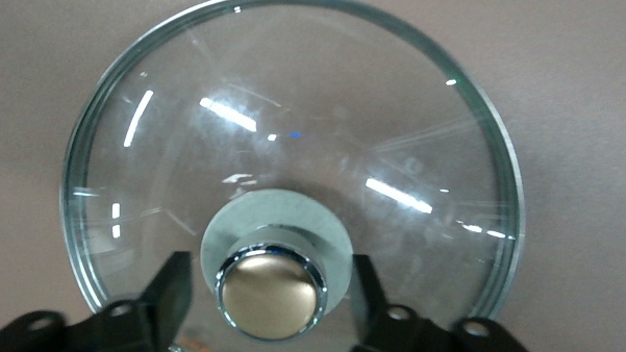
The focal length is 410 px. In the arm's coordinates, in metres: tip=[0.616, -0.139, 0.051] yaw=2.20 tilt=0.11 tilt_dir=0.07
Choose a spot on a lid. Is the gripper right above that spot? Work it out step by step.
Lid: pixel (293, 109)
Spot straight below the gripper: (270, 286)
Gap right in the image ≈ 0.007 m
Gap up in the image ≈ 0.066 m
Image right, in the arm's axes = (cos(yaw), sin(yaw)) = (cos(2.20), sin(2.20)) = (-0.589, 0.808)
Image up, in the arm's axes = (-sin(yaw), cos(yaw)) = (-0.808, -0.589)
Move = gap right × image right + gap up × image up = 0.007 × (-0.589, 0.808) + 0.066 × (-0.808, -0.589) = (-0.057, -0.033) m
New position = tip + move = (0.616, -0.139) + (-0.057, -0.033) = (0.559, -0.172) m
Length of the move = √((-0.057)² + (-0.033)²) = 0.066 m
Lined up (within 0.02 m)? 0.066 ≥ 0.02, so no
